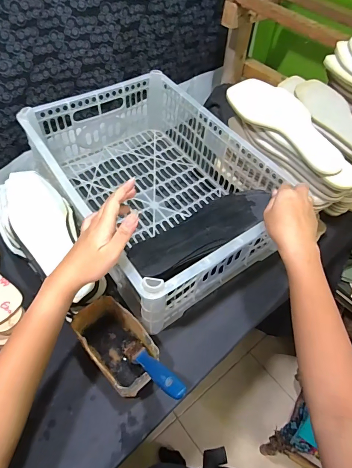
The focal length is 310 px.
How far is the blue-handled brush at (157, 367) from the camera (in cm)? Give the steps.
Edge pixels: (127, 344), (184, 396)
True span parallel to the image plane ≈ 9.6 cm
Span in the image = √((184 - 127)² + (396 - 344)²) = 77 px
Depth = focal length · true span / span in the image = 310 · 9.6 / 77 = 38.6 cm
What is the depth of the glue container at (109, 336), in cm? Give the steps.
Edge pixels: (88, 304), (148, 382)
True span parallel to the image plane ≈ 14.1 cm
Span in the image = √((148 - 88)² + (382 - 304)²) = 98 px
Depth = focal length · true span / span in the image = 310 · 14.1 / 98 = 44.6 cm
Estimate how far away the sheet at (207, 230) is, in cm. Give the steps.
Edge pixels: (136, 269), (269, 195)
True span parallel to the image plane ≈ 23.4 cm
Span in the image = √((269 - 136)² + (269 - 195)²) = 152 px
Depth = focal length · true span / span in the image = 310 · 23.4 / 152 = 47.7 cm
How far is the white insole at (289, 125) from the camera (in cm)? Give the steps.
Edge pixels: (229, 88), (341, 169)
True span parallel to the image plane ≈ 23.6 cm
Span in the image = √((341 - 229)² + (169 - 88)²) = 138 px
Depth = focal length · true span / span in the image = 310 · 23.6 / 138 = 53.0 cm
